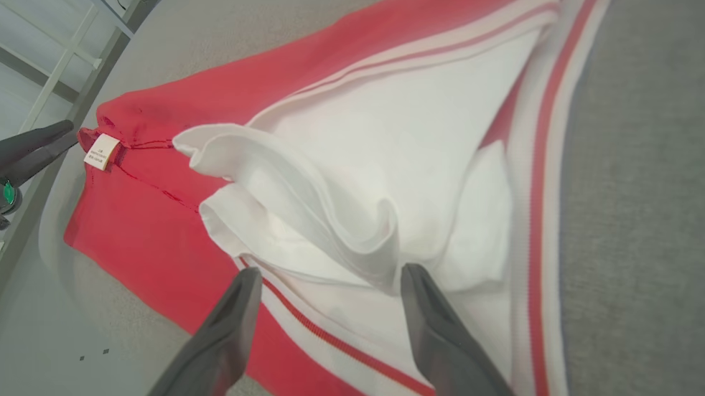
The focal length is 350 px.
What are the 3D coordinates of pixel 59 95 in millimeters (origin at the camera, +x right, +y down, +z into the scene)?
(-1455, -514, 1707)

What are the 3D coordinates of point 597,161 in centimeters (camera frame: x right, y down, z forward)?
(6.7, -1.0, 10.3)

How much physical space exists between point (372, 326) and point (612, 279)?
2.69 inches

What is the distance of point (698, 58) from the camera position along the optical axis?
0.100m

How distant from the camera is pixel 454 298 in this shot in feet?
0.336

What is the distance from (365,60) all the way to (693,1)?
98mm

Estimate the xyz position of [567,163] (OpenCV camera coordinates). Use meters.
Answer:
(0.061, -0.010, 0.106)

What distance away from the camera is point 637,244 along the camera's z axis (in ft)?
0.293

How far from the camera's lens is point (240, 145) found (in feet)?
0.467

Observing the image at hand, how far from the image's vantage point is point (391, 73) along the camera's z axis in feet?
0.454

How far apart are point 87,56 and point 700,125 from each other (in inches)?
89.54

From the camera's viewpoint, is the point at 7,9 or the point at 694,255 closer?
the point at 694,255

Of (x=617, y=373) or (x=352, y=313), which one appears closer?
(x=617, y=373)

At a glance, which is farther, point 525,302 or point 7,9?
point 7,9

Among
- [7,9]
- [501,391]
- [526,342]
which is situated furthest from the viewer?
[7,9]

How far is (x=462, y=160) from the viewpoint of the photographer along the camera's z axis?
11.2cm

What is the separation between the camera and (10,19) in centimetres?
153.3

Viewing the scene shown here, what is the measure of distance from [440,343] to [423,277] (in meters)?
0.023

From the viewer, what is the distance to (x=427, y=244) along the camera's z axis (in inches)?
4.22

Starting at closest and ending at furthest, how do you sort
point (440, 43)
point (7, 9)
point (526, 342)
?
point (526, 342) < point (440, 43) < point (7, 9)

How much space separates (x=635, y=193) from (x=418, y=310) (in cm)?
6.3

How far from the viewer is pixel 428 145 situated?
12.0 cm

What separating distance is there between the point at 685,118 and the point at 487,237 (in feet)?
0.186
